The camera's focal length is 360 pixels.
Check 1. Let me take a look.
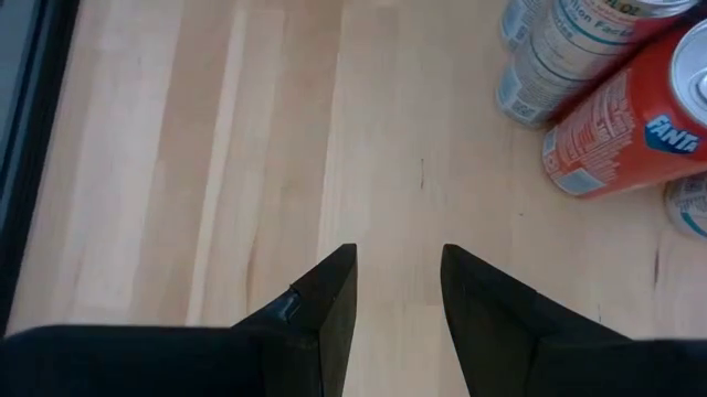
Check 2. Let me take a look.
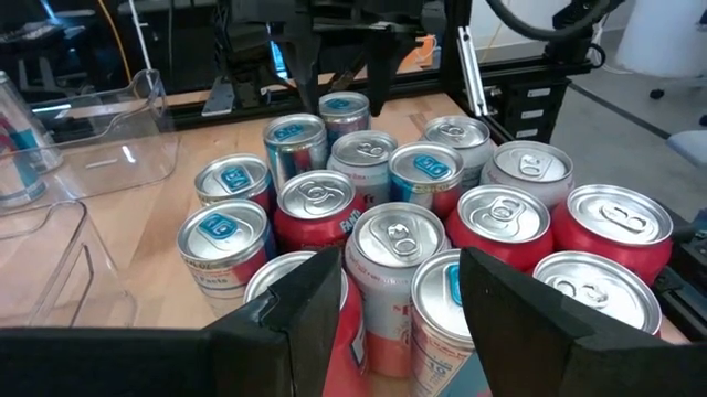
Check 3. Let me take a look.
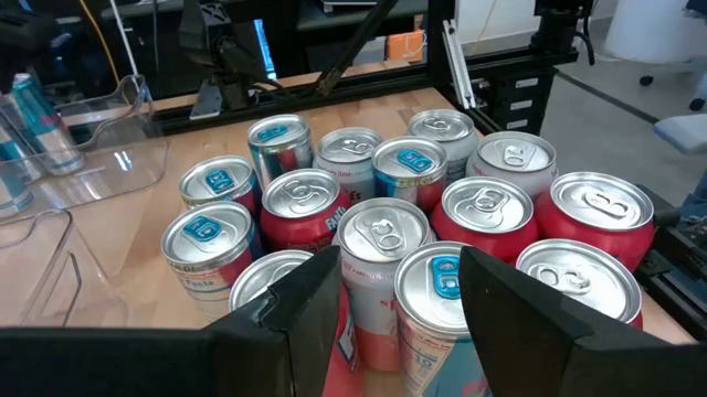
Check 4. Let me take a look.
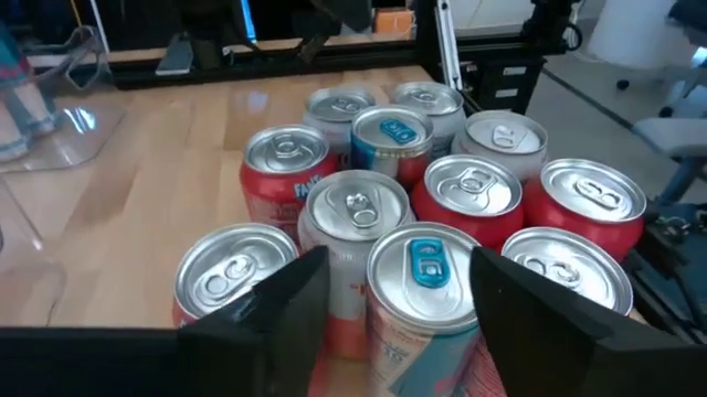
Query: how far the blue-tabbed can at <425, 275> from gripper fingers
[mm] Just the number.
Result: 40
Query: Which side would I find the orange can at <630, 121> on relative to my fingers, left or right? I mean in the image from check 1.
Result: right
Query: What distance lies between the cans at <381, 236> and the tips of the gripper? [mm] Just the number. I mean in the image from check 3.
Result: 96
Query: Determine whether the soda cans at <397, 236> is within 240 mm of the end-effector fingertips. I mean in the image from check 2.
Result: yes
